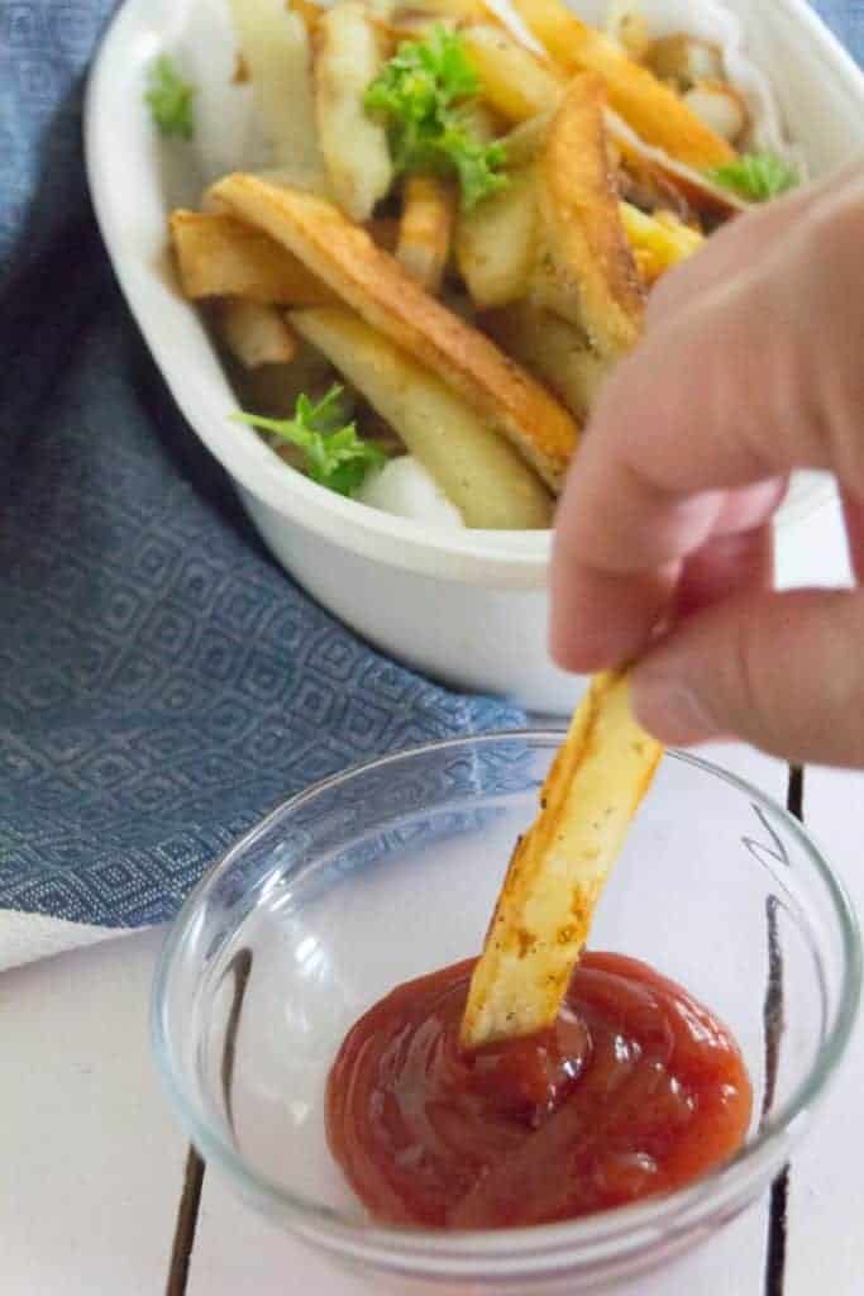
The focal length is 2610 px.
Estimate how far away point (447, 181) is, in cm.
50.2
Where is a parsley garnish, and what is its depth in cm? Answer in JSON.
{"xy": [435, 114], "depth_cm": 49.8}
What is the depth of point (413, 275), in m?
0.481
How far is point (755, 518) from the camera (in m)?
0.347
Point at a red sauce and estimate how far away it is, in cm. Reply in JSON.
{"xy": [533, 1101], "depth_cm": 36.4}
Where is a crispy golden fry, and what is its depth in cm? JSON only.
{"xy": [559, 868], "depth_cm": 36.4}
